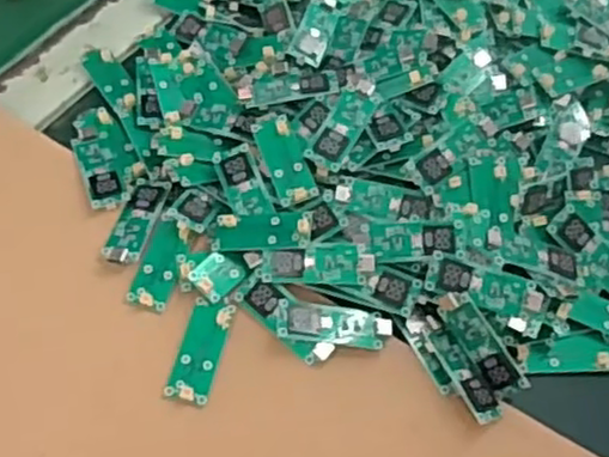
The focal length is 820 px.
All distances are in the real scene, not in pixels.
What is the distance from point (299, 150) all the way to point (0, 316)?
0.160 meters

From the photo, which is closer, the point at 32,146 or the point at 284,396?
the point at 284,396

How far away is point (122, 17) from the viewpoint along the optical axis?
0.480m

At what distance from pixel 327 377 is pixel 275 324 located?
0.033m

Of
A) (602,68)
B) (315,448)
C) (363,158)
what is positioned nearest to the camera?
(315,448)

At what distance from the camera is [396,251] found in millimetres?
388

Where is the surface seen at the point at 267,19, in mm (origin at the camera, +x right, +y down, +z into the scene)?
(-21, -118, 455)

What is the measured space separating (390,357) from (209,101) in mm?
164

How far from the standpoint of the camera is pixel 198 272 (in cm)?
38.5

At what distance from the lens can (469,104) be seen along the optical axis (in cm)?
42.9

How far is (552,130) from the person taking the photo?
43.4cm

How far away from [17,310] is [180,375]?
8.3 centimetres

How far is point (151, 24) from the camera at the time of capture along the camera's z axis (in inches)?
18.65

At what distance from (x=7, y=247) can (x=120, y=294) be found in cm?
6.2

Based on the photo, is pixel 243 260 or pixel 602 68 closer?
pixel 243 260

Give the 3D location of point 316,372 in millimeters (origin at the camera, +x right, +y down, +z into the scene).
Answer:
(5, 64, 371)

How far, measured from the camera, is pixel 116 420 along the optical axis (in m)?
0.349

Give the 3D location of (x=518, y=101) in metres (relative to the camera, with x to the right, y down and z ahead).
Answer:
(0.112, -0.067, 0.427)

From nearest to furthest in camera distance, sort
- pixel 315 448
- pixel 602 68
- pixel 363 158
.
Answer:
pixel 315 448 → pixel 363 158 → pixel 602 68

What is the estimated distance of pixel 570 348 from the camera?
39.4 cm

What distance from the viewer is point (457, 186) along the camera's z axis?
40.1 centimetres

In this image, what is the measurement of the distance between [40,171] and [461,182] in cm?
21.0

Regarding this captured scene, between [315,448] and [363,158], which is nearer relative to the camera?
[315,448]
